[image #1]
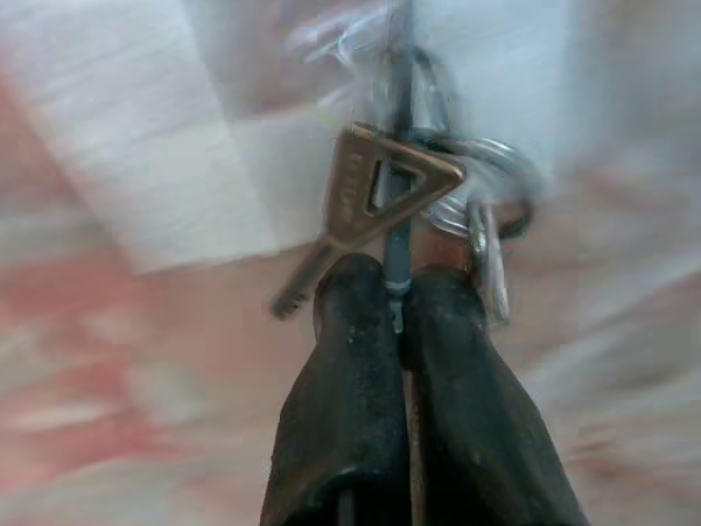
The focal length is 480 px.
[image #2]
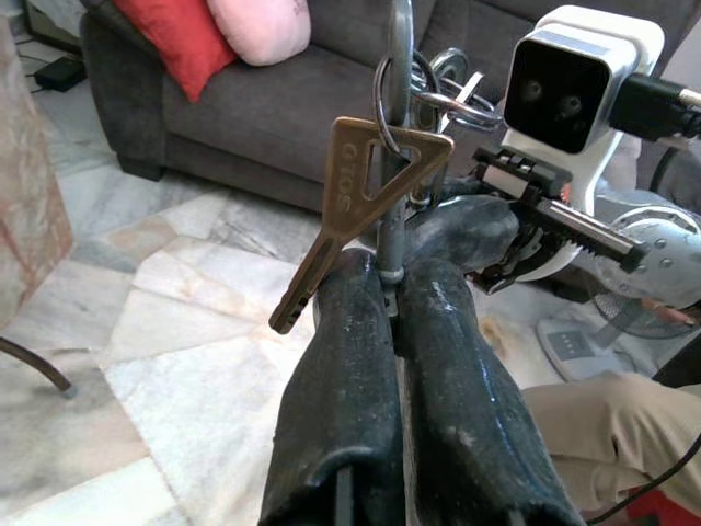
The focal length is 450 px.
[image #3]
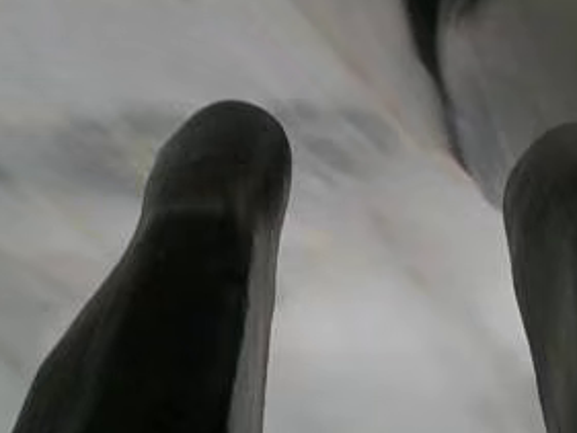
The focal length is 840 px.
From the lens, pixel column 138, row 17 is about 60 centimeters away.
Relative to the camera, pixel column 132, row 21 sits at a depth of 60 centimeters.
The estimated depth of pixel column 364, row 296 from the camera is 67 centimeters.
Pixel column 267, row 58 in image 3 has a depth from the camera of 60 centimeters.
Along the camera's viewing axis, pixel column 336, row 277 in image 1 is 10 centimeters out.
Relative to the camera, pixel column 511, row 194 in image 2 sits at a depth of 19 centimeters.
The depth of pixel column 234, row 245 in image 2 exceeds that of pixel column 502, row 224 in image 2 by 118 centimeters.
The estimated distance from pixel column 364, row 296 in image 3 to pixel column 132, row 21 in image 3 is 28 centimeters.
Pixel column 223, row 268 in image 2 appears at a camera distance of 128 centimeters.
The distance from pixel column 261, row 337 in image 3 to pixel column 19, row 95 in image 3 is 58 centimeters.
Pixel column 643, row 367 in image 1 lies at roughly 19 centimeters from the camera.
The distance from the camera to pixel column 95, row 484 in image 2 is 83 centimeters.
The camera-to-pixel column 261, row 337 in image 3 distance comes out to 9 centimeters.
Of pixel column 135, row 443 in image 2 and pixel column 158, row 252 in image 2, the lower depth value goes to pixel column 135, row 443 in image 2.
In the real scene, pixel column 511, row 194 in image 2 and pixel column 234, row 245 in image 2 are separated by 124 centimeters, point to point.
